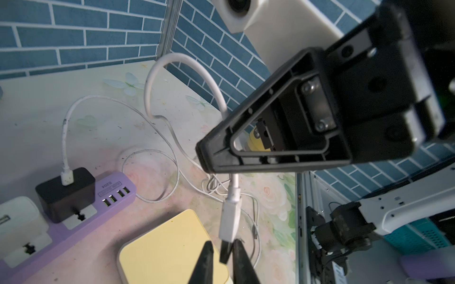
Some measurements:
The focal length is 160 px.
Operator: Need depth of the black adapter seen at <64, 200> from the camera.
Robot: ~17.8cm
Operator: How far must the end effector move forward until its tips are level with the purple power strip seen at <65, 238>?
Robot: ~6.6cm
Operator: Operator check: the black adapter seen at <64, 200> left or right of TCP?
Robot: left
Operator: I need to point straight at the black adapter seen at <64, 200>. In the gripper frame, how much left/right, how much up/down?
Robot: left by 17.8cm, down by 3.8cm
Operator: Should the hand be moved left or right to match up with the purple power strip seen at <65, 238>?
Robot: left
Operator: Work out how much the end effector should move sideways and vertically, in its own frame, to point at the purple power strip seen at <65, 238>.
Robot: left by 19.0cm, down by 8.6cm
